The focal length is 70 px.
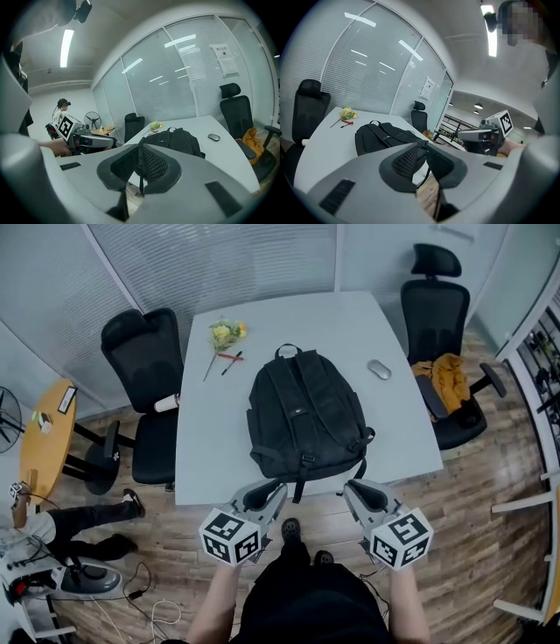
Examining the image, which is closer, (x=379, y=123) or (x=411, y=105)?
(x=379, y=123)

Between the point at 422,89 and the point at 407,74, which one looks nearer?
the point at 407,74

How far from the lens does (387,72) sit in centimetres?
80.7

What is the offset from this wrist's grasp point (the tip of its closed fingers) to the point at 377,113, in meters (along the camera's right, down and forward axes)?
(-0.647, -0.034, 0.765)

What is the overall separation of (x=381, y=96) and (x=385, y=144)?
0.832m

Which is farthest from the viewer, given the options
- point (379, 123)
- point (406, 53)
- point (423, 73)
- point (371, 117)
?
point (423, 73)

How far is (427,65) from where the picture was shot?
124.5cm

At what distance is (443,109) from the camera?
8.279ft

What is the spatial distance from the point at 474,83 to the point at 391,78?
2.826 m

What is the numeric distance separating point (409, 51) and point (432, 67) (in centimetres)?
67.6

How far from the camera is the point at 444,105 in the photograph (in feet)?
8.162

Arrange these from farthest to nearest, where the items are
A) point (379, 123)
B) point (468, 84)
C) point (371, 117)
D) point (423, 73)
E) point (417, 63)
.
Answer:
point (468, 84), point (423, 73), point (417, 63), point (371, 117), point (379, 123)

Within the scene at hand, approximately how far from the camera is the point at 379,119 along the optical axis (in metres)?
0.745

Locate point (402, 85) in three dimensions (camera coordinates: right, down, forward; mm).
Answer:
(-307, -457, 1042)

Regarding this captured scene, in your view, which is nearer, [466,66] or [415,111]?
[415,111]

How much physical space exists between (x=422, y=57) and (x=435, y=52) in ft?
1.552

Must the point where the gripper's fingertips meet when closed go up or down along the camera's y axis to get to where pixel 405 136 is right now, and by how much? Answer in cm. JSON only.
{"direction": "down", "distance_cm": 9.5}

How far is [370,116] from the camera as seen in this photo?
691 millimetres

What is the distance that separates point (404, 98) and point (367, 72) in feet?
2.362

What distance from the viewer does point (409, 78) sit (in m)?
1.080

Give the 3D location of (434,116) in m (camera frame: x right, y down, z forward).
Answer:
(0.482, 0.151, 2.229)

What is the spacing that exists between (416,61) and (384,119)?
112.4cm

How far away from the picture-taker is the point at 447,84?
2.146m

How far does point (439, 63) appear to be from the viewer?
57.98 inches

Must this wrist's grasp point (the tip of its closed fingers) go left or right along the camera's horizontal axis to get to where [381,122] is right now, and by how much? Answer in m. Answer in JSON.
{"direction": "left", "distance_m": 0.451}

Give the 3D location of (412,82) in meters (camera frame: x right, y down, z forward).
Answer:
(-0.145, -0.548, 1.165)

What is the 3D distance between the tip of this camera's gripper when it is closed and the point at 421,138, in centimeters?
64.9
